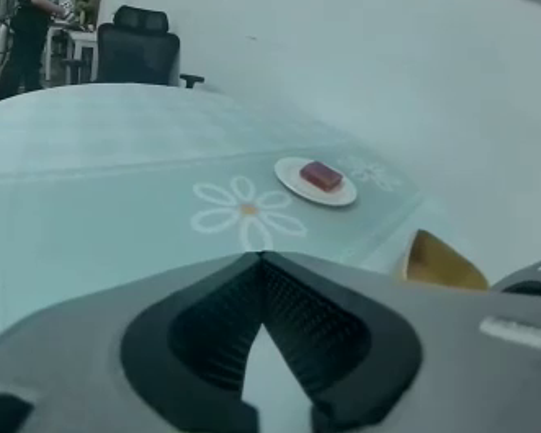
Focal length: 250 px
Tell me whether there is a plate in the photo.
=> Yes, there is.
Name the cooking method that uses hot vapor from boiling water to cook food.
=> Steaming
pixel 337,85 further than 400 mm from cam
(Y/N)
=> Y
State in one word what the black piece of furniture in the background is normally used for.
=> Sitting
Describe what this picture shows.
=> A gripper's dark jaws point toward a table with a pale, flower-patterned cover, where a white plate holds a reddish block, with a black office chair and part of a person in the background.
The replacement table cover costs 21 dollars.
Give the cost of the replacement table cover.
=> 21 dollars
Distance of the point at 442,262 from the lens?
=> 299 mm
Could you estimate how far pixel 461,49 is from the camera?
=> 483 mm
